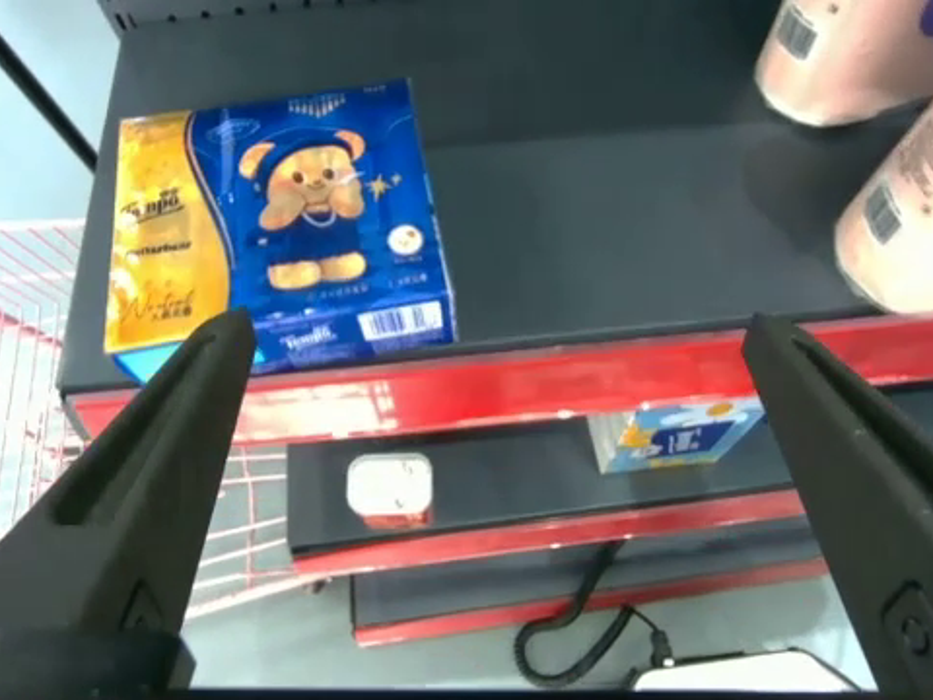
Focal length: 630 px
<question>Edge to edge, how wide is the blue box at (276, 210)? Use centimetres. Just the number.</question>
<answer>15.1</answer>
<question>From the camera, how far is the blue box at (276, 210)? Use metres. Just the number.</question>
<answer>0.299</answer>
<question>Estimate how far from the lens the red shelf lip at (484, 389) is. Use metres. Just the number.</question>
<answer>0.329</answer>
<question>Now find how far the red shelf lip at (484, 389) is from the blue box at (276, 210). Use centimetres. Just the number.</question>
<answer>13.5</answer>
